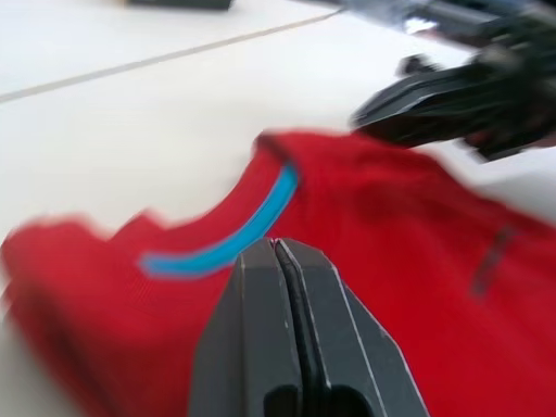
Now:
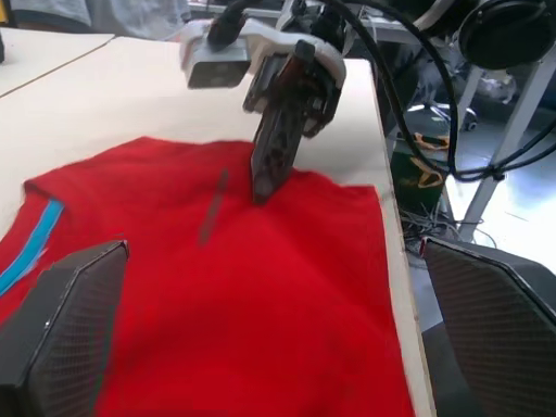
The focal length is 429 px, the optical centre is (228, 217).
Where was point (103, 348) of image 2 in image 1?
on the gripper
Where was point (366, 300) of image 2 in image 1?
out of view
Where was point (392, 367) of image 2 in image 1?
out of view
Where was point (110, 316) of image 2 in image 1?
on the gripper
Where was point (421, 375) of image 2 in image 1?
out of view
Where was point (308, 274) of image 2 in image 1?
out of view
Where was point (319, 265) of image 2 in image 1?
out of view
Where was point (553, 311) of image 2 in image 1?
on the gripper
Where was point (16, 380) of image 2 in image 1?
on the gripper
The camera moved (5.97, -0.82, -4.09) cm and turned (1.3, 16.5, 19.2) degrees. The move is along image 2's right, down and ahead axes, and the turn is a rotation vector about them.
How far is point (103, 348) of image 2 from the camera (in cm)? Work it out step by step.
Match in image 1: it moves with the camera, so can't triangulate
Depth by eye ≈ 8.0 cm
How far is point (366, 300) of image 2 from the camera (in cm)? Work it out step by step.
Match in image 1: out of view, so can't triangulate
Depth by eye ≈ 21.5 cm
